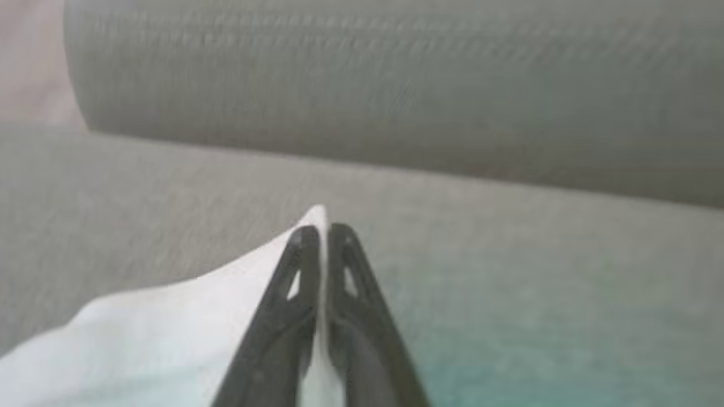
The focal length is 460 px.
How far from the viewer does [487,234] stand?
0.479 ft

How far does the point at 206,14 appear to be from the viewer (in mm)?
227

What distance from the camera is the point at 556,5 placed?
0.663 ft

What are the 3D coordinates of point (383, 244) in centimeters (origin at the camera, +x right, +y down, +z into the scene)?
(0.6, 1.3, 14.4)

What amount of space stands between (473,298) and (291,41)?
0.505 feet

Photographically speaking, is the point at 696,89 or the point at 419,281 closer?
the point at 419,281

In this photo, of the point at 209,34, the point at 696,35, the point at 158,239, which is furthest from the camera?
the point at 209,34

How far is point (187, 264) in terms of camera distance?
14.4 centimetres

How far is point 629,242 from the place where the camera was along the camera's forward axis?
0.141m

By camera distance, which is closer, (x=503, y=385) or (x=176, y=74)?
(x=503, y=385)

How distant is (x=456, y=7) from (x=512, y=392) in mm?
162

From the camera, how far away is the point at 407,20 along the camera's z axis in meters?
0.212

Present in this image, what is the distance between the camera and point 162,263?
143 millimetres

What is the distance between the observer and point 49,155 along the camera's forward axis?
0.169 meters

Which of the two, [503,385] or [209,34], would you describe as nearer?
[503,385]

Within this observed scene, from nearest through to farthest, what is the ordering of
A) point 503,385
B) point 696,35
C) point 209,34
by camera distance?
point 503,385, point 696,35, point 209,34

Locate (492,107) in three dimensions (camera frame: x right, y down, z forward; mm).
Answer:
(60, -45, 220)

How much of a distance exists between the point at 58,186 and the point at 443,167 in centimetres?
17.1

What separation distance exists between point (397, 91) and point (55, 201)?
0.508ft

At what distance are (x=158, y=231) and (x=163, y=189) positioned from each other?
17 millimetres

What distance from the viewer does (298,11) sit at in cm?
22.0

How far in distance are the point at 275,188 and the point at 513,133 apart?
12.4 centimetres

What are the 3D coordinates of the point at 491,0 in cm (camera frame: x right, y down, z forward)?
(5.6, -8.9, 20.6)
